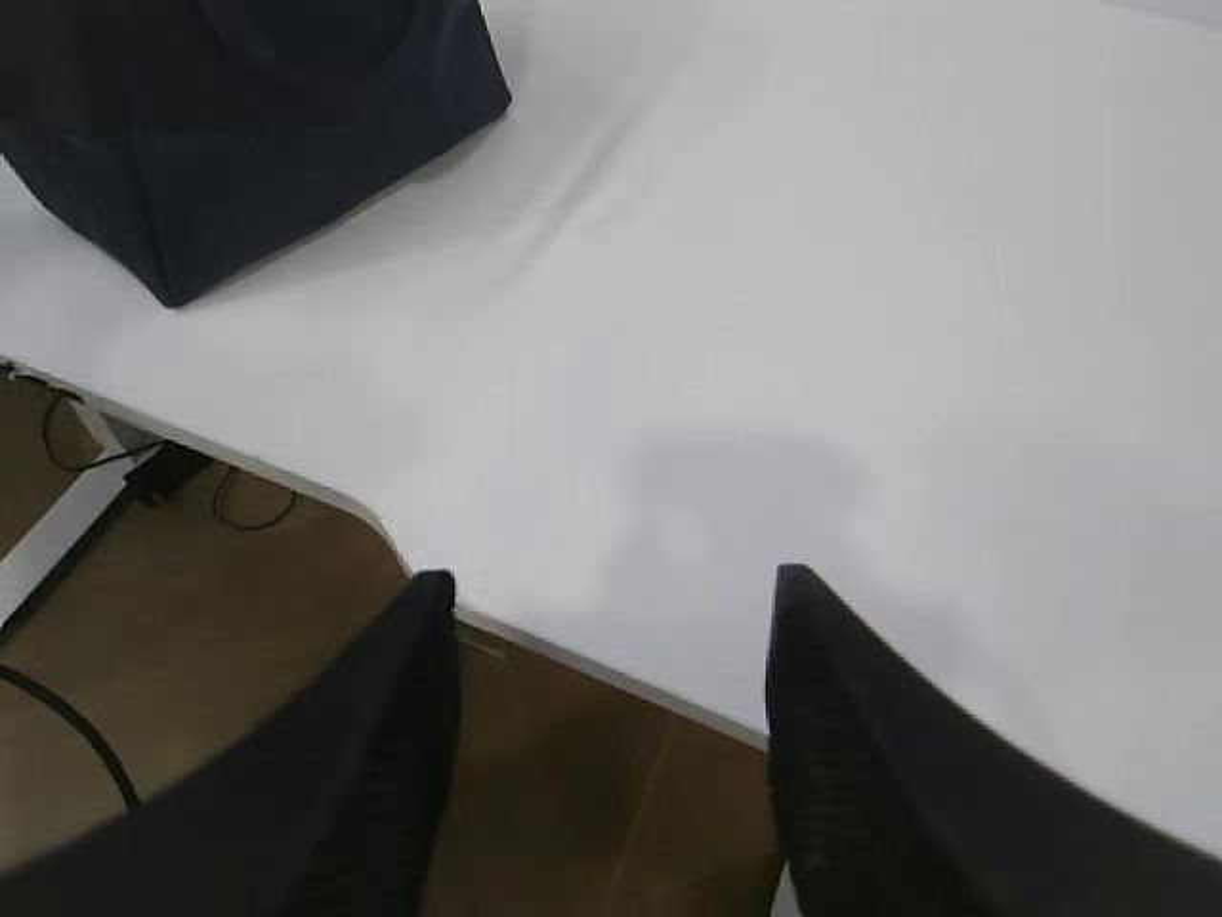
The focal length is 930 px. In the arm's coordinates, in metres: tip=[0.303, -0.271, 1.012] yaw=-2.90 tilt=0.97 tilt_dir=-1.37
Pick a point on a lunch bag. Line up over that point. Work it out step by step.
Lunch bag: pixel (230, 113)
Spot straight below the gripper: (558, 845)
Gap right in the picture ≈ -0.142 m
Gap up in the picture ≈ 0.274 m
Picture right, in the arm's axes = (cos(yaw), sin(yaw)) = (cos(-2.90), sin(-2.90)) = (-0.971, -0.239)
Picture up, in the arm's axes = (-sin(yaw), cos(yaw)) = (0.239, -0.971)
Move = gap right × picture right + gap up × picture up = -0.142 × (-0.971, -0.239) + 0.274 × (0.239, -0.971) = (0.203, -0.232) m
Goal = tip + move = (0.303, -0.271) + (0.203, -0.232) = (0.506, -0.503) m
Distance to move = √(0.203² + (-0.232)²) = 0.308 m
Lined up to begin with (within 0.02 m)? 0.308 ≥ 0.02, so no
